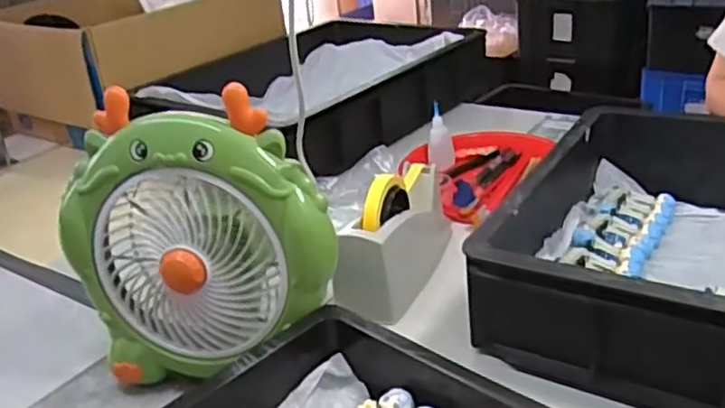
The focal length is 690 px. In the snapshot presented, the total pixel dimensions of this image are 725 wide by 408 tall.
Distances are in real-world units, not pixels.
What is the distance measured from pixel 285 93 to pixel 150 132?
35.35 inches

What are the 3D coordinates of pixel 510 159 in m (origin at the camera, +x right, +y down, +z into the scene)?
(0.221, -0.067, 1.034)

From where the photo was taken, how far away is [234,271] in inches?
23.89

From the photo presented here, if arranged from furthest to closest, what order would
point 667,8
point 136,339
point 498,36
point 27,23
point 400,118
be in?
1. point 498,36
2. point 667,8
3. point 27,23
4. point 400,118
5. point 136,339

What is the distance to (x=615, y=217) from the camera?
0.80 meters

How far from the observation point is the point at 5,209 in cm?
128.9

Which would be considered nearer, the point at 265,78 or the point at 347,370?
the point at 347,370

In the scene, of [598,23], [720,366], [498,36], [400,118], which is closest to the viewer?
[720,366]

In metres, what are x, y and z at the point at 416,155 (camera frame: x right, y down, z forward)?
(0.081, -0.072, 1.034)

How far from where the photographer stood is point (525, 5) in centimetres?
242.9

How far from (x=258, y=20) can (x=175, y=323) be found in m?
0.95

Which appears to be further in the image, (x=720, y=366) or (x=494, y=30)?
(x=494, y=30)

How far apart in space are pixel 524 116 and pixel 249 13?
60.0cm

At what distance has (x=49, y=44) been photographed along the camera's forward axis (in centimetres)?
149.3

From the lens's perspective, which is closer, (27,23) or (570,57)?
(27,23)

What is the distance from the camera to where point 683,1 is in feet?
6.65

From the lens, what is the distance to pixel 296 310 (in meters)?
0.59

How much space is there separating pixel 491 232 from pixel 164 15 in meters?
0.87

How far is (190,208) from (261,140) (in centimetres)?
9.6

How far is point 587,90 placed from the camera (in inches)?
97.51

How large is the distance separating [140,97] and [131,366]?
1.877 ft

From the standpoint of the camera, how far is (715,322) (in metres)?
0.52

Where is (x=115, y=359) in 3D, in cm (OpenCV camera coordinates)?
(-23.9, 15.1, 66.9)
